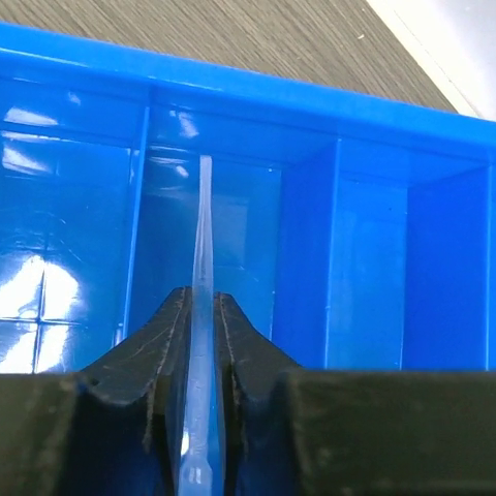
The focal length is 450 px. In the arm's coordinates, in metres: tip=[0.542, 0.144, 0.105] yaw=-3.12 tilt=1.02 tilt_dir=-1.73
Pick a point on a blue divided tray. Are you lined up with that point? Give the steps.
Blue divided tray: pixel (429, 233)
Where the gripper would land if it went straight down: (158, 300)
Offset right in the picture ≈ 0.147 m
Offset up in the picture ≈ 0.037 m
Picture right, in the arm's axes = (cos(yaw), sin(yaw)) = (cos(-3.12), sin(-3.12)) = (-1.000, -0.022)
Picture up, in the arm's axes = (-sin(yaw), cos(yaw)) = (0.022, -1.000)
Move = offset right × picture right + offset up × picture up = 0.147 × (-1.000, -0.022) + 0.037 × (0.022, -1.000) = (-0.146, -0.040) m
Target = tip + move = (0.542, 0.144) + (-0.146, -0.040) = (0.396, 0.104) m
Length of the move = √((-0.146)² + (-0.040)²) = 0.151 m
Lined up (within 0.02 m)? 0.151 ≥ 0.02, so no
